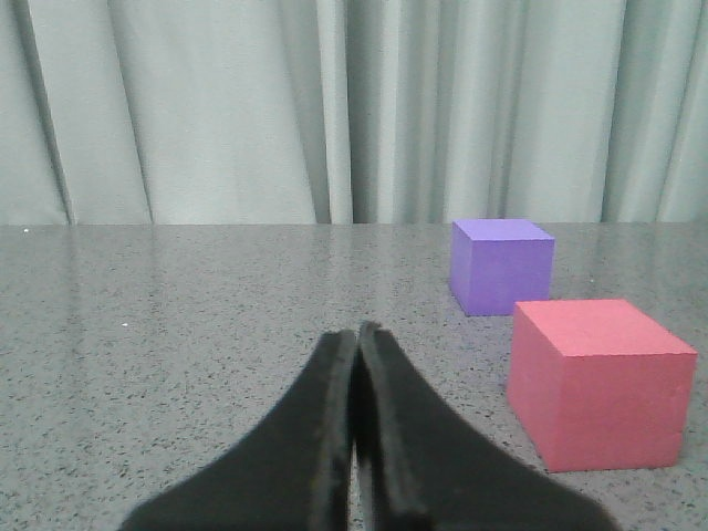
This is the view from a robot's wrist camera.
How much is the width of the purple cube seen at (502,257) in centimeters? 8.0
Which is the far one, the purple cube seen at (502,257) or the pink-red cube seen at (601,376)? purple cube
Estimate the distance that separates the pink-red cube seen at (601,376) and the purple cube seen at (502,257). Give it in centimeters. 16.6
